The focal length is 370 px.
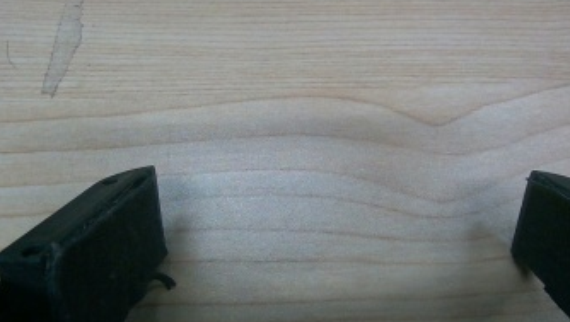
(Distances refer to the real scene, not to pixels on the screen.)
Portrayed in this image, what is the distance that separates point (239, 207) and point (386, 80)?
6.6 cm

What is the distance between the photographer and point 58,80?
0.131 meters

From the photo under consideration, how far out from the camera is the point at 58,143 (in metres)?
0.121

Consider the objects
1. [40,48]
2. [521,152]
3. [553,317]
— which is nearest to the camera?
[553,317]

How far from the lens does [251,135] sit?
121 mm

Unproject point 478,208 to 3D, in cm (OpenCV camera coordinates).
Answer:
(5.8, 1.4, 10.7)

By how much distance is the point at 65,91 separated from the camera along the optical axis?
13.0 centimetres

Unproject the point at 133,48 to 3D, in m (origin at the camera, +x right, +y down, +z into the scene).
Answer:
(-0.054, -0.040, 0.137)

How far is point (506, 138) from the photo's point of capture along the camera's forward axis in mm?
117

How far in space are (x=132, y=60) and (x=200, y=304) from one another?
0.287 feet

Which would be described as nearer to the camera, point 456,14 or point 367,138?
point 367,138

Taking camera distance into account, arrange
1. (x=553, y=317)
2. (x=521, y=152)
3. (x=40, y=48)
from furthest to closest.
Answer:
(x=40, y=48) → (x=521, y=152) → (x=553, y=317)

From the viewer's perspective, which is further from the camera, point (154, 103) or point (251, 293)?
point (154, 103)

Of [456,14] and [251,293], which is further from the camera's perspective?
[456,14]

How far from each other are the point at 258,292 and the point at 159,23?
0.104m

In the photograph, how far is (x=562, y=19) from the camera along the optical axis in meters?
0.138

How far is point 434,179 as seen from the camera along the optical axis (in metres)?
0.112

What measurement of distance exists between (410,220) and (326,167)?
0.097 feet

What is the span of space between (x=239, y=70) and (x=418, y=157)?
68mm

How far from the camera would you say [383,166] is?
11.4cm

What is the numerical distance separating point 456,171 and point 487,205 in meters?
0.013

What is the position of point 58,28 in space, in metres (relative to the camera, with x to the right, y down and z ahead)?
(-0.083, -0.049, 0.141)

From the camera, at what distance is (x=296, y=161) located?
116mm
